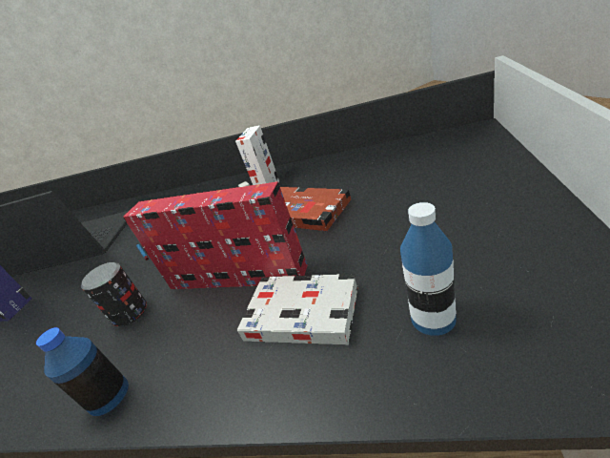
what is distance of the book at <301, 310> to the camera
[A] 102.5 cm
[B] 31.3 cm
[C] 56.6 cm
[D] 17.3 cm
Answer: [C]
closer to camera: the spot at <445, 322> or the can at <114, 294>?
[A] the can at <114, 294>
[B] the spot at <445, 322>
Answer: [B]
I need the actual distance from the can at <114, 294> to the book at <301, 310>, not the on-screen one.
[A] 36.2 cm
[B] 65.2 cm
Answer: [A]
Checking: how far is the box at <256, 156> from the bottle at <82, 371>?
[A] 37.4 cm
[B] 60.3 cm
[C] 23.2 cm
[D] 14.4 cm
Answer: [B]
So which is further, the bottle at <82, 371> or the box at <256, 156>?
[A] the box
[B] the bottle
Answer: [A]
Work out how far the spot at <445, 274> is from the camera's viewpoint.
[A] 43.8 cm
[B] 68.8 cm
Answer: [A]
